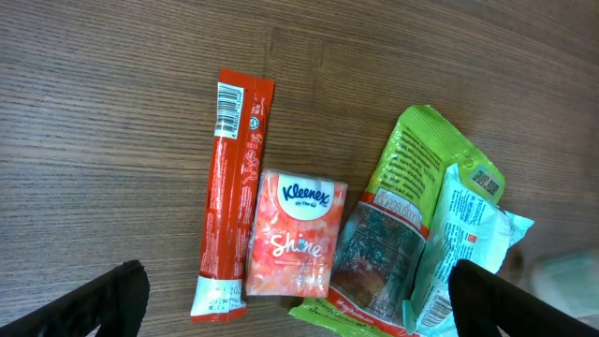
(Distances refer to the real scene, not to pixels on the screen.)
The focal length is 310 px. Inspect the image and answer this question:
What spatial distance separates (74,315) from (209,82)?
0.145 metres

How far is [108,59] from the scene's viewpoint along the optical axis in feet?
0.538

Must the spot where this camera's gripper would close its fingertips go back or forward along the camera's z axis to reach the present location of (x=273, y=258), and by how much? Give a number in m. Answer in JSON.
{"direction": "forward", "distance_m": 0.083}

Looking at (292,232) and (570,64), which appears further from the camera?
(570,64)

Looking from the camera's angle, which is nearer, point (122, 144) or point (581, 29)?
point (122, 144)

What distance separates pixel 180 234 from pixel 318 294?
94 millimetres

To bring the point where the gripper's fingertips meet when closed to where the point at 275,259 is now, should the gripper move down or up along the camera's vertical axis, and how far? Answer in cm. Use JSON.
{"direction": "down", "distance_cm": 2.0}

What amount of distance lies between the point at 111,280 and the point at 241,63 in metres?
0.147

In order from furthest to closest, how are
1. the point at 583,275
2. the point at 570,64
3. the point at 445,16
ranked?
the point at 583,275
the point at 570,64
the point at 445,16

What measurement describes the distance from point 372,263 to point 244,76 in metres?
0.148

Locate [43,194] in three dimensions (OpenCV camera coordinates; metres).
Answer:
(-0.135, 0.013, 0.158)

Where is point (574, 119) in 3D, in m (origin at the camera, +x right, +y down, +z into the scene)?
(0.292, -0.053, 0.321)

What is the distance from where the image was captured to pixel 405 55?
0.772ft

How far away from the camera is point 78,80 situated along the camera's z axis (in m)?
0.160

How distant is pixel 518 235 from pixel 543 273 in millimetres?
141

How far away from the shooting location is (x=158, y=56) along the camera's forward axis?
6.81 inches

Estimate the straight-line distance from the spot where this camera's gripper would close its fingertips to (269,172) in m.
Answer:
0.090

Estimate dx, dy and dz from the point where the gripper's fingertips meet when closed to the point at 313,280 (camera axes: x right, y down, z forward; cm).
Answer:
(0.9, 3.5, 9.3)

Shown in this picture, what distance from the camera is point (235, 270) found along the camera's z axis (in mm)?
182

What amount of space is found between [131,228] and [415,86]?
224mm

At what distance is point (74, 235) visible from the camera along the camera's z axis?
6.47 inches

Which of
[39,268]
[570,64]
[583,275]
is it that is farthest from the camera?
[583,275]

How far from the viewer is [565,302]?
33.9 cm

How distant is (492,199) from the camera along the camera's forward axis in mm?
271

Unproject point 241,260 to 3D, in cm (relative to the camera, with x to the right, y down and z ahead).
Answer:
(-3.6, 5.5, 18.3)

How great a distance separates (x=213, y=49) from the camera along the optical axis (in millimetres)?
183

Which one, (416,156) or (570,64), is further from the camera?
(570,64)
